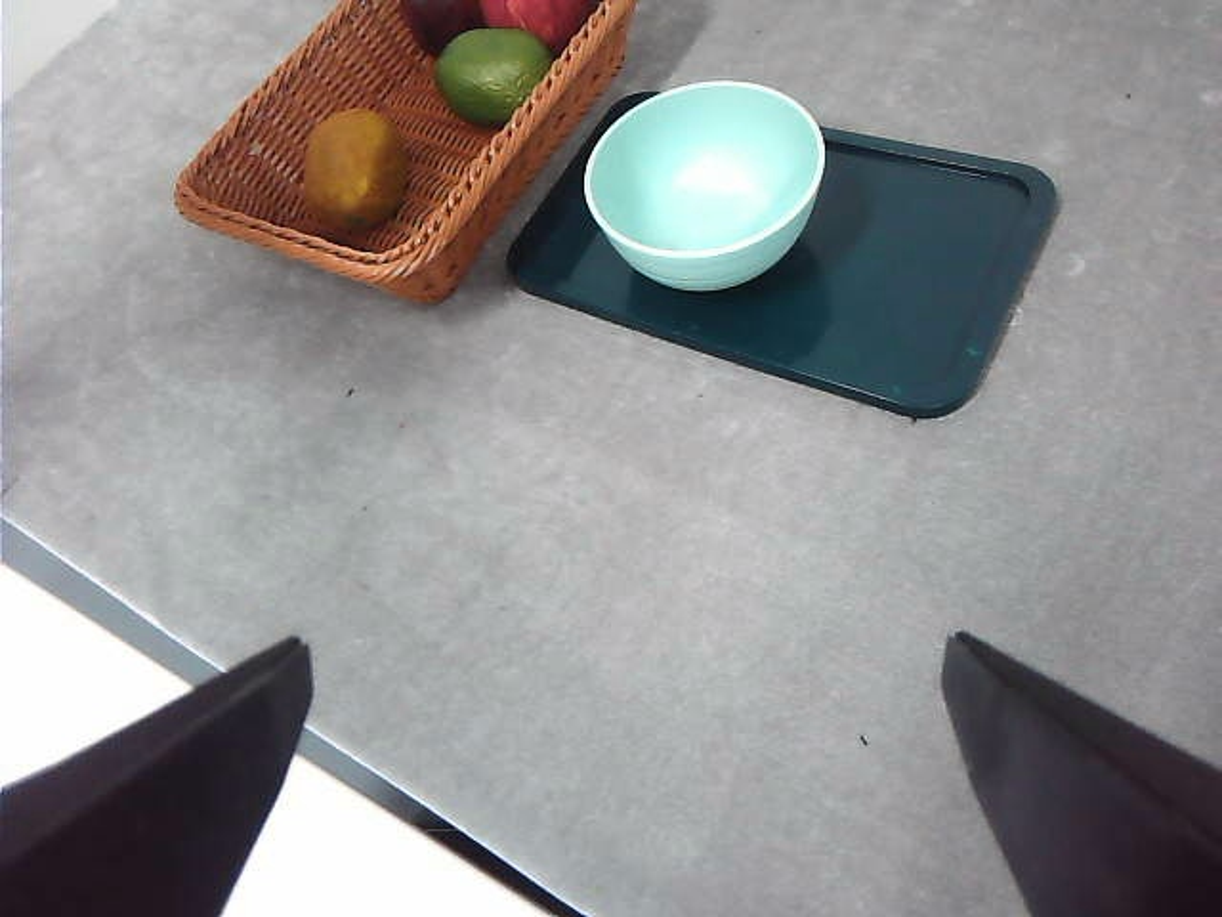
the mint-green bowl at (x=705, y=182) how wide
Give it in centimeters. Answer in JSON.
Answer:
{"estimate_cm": 11.8}
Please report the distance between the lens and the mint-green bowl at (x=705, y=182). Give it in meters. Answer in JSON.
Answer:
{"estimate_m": 0.477}
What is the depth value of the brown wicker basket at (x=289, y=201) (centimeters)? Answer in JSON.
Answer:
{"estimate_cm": 55.0}
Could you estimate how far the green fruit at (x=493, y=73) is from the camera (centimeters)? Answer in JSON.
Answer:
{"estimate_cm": 50.8}
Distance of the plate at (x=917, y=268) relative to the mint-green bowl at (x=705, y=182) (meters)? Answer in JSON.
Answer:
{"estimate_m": 0.124}
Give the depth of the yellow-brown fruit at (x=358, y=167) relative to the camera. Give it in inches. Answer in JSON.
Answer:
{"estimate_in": 19.4}
